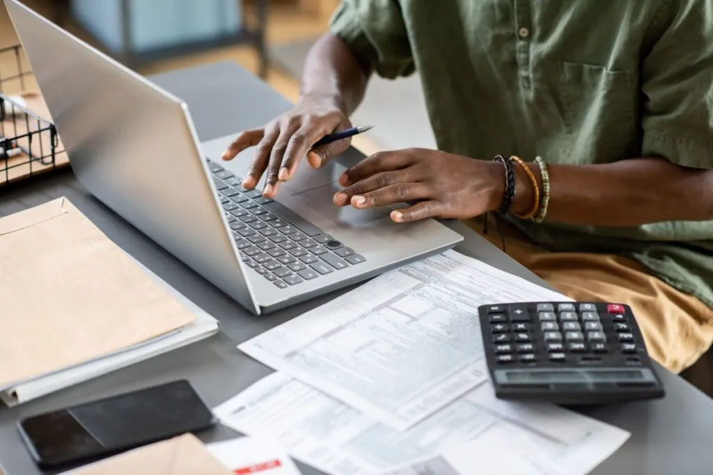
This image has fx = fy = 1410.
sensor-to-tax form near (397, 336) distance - 1.3 meters
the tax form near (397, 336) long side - 0.3 meters
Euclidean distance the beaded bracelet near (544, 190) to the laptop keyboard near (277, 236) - 0.3 meters
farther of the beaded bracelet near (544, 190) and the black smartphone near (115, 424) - the beaded bracelet
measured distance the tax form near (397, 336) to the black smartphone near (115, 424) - 0.3 meters
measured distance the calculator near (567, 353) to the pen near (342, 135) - 0.4 meters
